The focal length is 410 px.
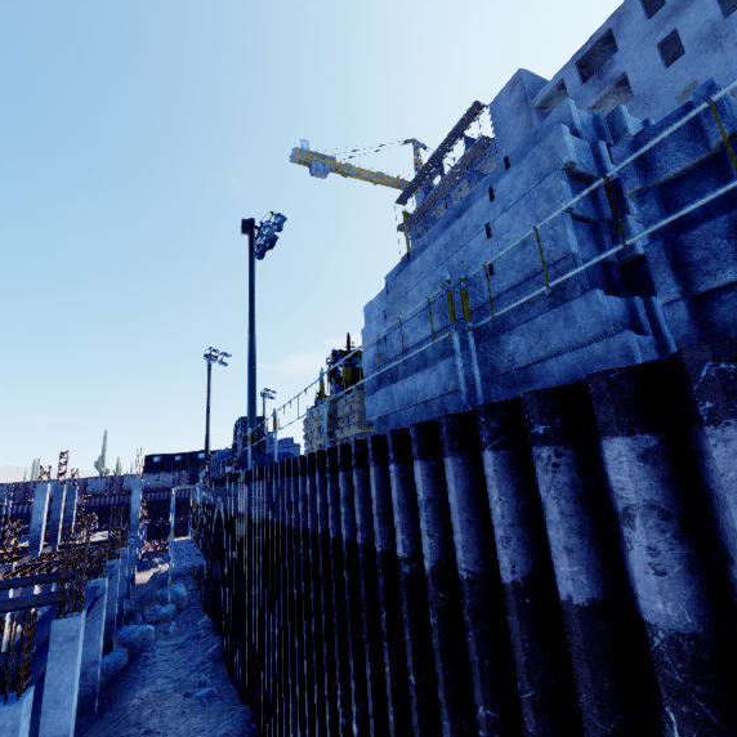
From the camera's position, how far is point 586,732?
229cm

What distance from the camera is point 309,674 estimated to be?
6.63 meters

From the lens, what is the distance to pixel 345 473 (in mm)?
5599

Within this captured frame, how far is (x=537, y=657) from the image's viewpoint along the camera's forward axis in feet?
8.77

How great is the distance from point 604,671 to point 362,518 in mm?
3091

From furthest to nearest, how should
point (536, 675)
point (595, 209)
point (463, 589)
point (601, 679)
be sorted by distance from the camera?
point (595, 209)
point (463, 589)
point (536, 675)
point (601, 679)

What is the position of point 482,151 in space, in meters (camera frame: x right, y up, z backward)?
(11.03, 21.00, -38.69)

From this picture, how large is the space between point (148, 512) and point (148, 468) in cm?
938

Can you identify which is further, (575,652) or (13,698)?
(13,698)

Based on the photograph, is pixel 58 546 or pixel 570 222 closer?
pixel 570 222

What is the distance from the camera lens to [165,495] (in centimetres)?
5535

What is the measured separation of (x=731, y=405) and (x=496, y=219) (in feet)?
9.24

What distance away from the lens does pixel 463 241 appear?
452 centimetres

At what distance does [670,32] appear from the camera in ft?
78.1

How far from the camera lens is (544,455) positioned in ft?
8.46

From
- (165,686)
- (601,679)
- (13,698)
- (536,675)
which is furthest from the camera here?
(165,686)

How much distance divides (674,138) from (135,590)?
3737cm

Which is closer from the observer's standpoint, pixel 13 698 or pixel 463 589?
pixel 463 589

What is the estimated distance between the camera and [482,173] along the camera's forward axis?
41340 millimetres

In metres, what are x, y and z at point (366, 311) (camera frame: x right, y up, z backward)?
(-0.02, 0.97, -6.79)

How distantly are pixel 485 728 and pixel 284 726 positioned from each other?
21.3 feet

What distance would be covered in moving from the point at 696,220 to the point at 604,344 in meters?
0.95

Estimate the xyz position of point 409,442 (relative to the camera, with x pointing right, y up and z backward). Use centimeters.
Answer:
(43, -76, -430)
